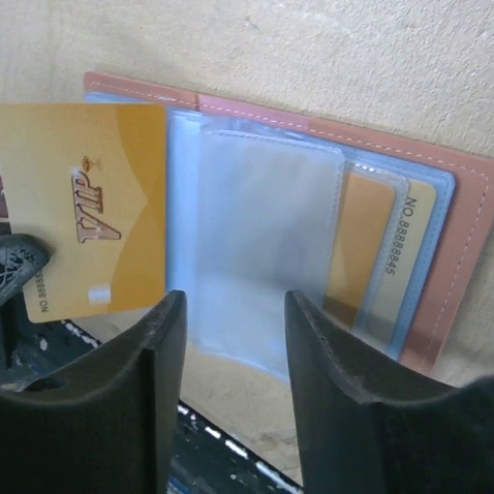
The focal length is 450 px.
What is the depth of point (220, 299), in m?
0.181
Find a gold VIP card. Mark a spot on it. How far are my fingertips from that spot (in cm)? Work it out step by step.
Where the fingertips would meet: at (235, 299), depth ≈ 15.0 cm
Gold VIP card: at (81, 152), depth ≈ 15.0 cm
Ahead = object depth - fingertip depth = 15.0 - 15.0 = 0.0 cm
Right of the fingertips ≈ -5.2 cm
Down from the fingertips ≈ -4.9 cm
Total distance = √(ahead² + right² + down²) = √(0.0² + (-5.2)² + (-4.9)²) = 7.1 cm
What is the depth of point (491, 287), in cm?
12.8
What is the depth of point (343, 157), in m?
0.136
